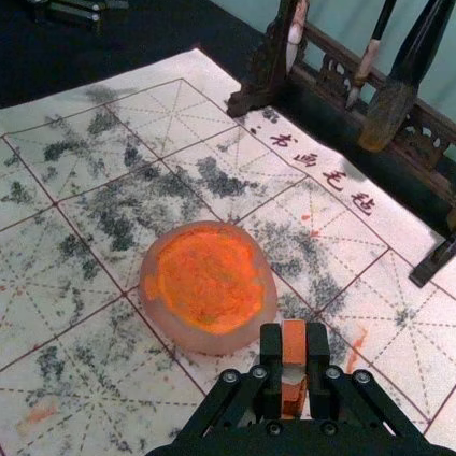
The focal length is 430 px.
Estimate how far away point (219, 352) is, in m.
0.27
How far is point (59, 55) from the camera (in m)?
0.47
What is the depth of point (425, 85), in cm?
45.5
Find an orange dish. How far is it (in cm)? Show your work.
Position in the image: (207, 283)
Edges: (150, 317), (264, 259)
Span in the image = sqrt((264 - 150)**2 + (317 - 259)**2) = 128 px
Physical span ~ 8.8 cm
Depth = focal length * physical span / span in the image = 430 * 8.8 / 128 = 29.6 cm
